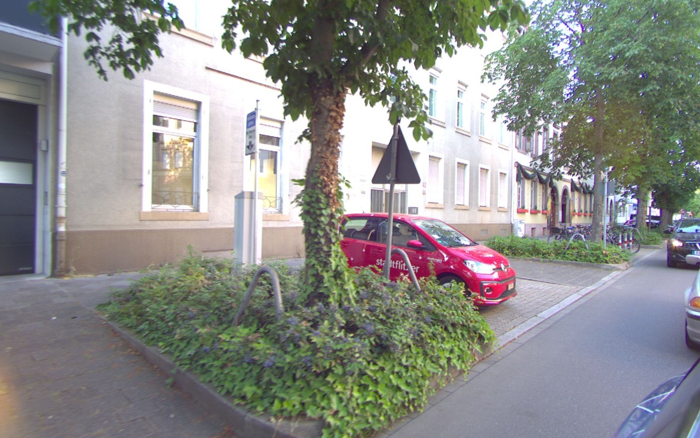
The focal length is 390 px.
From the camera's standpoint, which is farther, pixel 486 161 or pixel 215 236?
pixel 486 161

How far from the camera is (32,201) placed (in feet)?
23.1

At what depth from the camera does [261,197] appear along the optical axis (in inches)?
269

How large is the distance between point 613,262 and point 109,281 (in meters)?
12.9

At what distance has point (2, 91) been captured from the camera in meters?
6.55

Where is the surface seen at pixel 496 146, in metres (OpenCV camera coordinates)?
(7.87, -3.77, 20.95)

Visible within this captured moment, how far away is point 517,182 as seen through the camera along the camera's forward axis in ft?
76.7

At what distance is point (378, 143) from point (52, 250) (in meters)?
10.2

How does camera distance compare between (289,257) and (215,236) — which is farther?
(289,257)

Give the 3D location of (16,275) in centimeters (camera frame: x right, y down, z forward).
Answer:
(-598, 98, 677)

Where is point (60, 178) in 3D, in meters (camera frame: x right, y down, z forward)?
(-5.19, -0.71, 6.76)

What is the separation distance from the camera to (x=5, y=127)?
22.0 feet

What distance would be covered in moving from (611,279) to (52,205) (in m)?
12.2

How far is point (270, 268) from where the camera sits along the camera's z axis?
5.79m

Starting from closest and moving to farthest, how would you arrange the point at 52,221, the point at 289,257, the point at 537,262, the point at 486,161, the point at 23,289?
the point at 23,289 < the point at 52,221 < the point at 289,257 < the point at 537,262 < the point at 486,161

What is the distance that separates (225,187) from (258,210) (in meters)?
3.07

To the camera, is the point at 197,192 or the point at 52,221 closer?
the point at 52,221

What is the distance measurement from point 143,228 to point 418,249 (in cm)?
561

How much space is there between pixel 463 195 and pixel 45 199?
52.6 ft

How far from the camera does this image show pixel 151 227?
26.3ft

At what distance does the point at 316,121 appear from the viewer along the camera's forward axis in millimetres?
3642

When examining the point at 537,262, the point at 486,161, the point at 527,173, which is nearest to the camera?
the point at 537,262

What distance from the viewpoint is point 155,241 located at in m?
8.02
